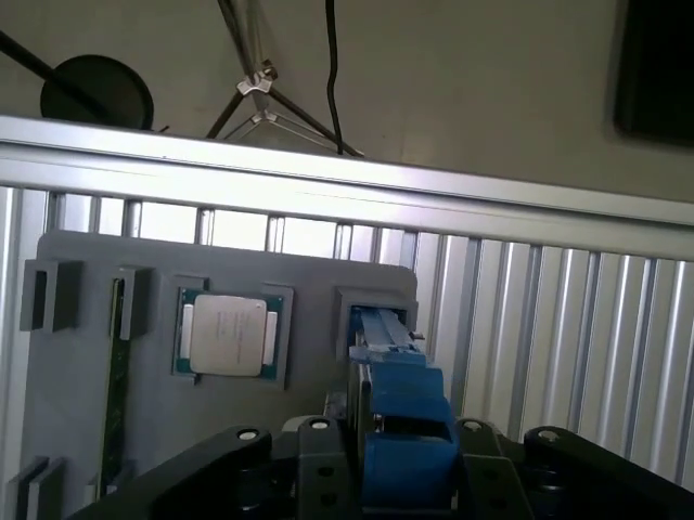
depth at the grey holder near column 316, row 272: 242 mm
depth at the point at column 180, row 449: 235 mm
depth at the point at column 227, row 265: 236 mm
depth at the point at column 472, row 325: 264 mm
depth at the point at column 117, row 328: 212 mm
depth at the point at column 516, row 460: 108 mm
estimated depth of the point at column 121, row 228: 235 mm
